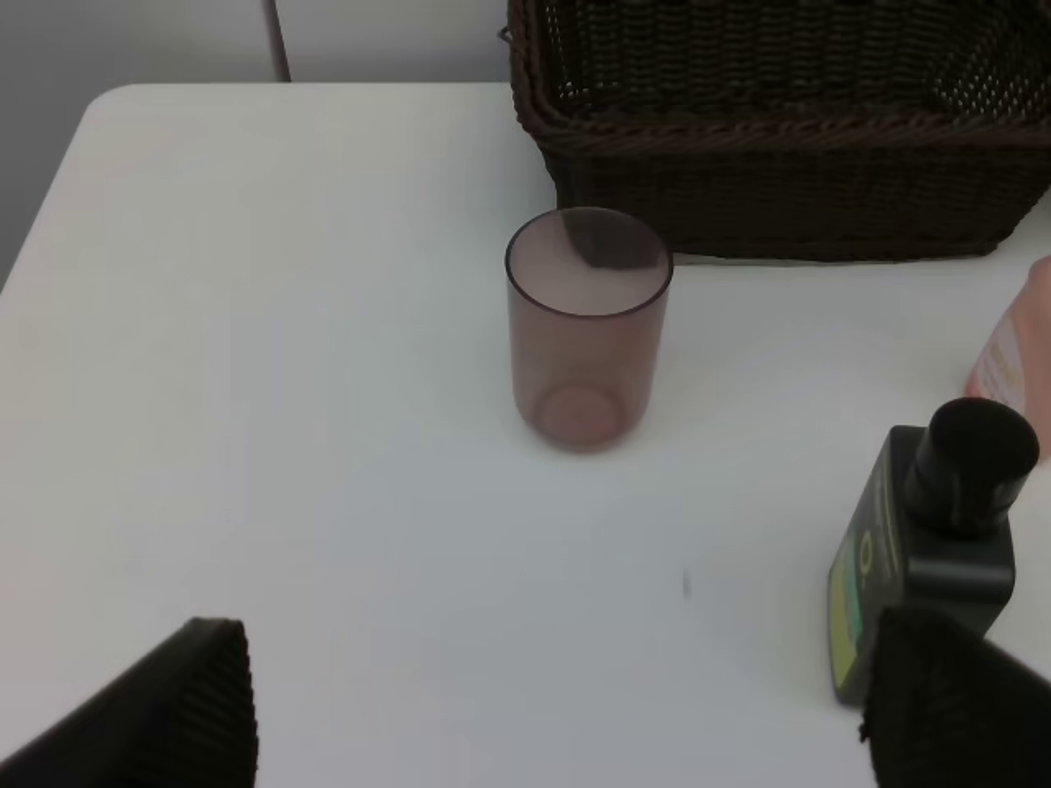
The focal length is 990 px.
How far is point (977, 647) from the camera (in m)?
0.10
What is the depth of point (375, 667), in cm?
39.8
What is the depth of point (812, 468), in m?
0.46
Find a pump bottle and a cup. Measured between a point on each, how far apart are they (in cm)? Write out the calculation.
Pump bottle: at (935, 550), depth ≈ 31.0 cm
Cup: at (585, 327), depth ≈ 39.5 cm
Gap across the image ≈ 12.8 cm
Depth gap = 39.5 - 31.0 = 8.5 cm
Straight-line distance = sqrt(gap across the image^2 + depth gap^2) = sqrt(12.8^2 + 8.5^2) = 15.4 cm
